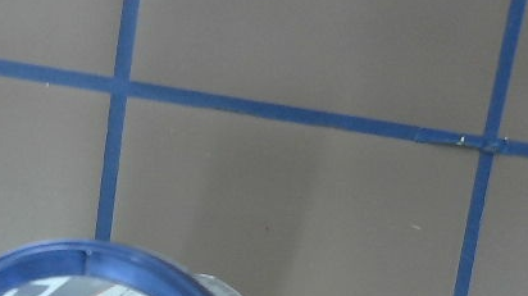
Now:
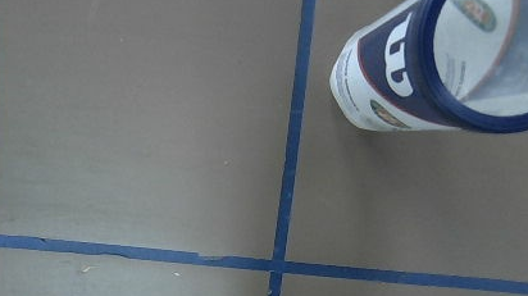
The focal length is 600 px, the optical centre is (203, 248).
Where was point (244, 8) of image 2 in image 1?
[34, 154]
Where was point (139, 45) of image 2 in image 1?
out of view
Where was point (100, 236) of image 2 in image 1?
out of view
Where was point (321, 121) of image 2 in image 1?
hidden
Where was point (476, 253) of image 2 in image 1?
out of view
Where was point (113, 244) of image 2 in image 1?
out of view
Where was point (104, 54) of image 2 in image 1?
out of view
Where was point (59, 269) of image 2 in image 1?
out of view
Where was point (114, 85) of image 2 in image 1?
out of view
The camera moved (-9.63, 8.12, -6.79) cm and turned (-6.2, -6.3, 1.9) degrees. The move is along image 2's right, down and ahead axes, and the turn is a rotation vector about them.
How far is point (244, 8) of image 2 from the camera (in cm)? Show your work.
In image 1: (34, 154)
Lens distortion: small
With the camera's turn undone = (34, 154) rotated by (6.2, 6.3, -1.9) degrees = (96, 94)
Shift in x = 96 - 244 = -148 px
Pixels from centre = 96 - 203 = -107 px
Depth = (focal length * move right - pixels from centre * move ahead) / shift = (600 * (-9.63) - (-107) * (-6.79)) / (-148) = (-5778 - 726.53) / (-148) = -6504.53 / (-148) = 43.9 cm
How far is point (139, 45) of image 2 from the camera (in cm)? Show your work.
In image 1: out of view, so can't triangulate
Depth ~ 44.9 cm
